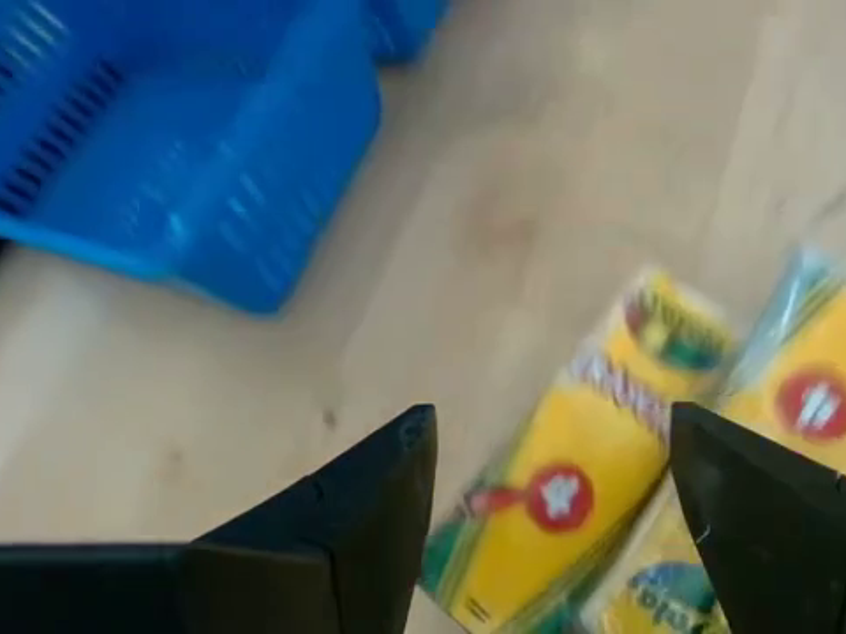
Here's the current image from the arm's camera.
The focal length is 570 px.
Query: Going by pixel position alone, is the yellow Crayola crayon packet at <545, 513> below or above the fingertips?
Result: Below.
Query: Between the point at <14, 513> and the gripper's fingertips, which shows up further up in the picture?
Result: The gripper's fingertips.
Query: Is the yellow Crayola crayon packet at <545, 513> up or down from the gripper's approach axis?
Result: Down.
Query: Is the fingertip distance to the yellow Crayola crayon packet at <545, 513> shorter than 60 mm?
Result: Yes.
